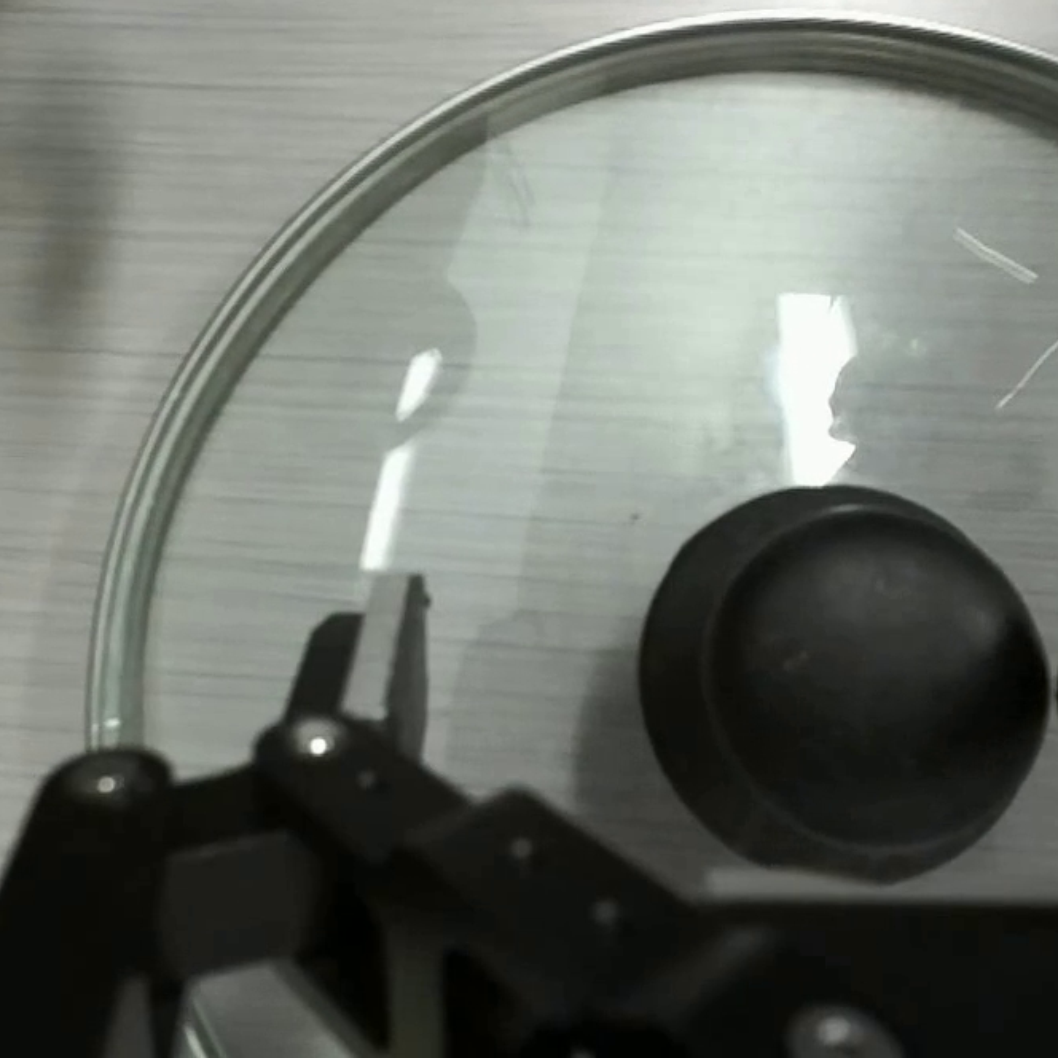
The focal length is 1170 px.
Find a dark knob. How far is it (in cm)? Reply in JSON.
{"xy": [842, 649], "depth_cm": 16.9}
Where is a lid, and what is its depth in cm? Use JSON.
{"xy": [778, 255], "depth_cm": 23.2}
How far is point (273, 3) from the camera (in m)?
0.25
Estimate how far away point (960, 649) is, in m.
0.17
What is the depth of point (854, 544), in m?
0.17
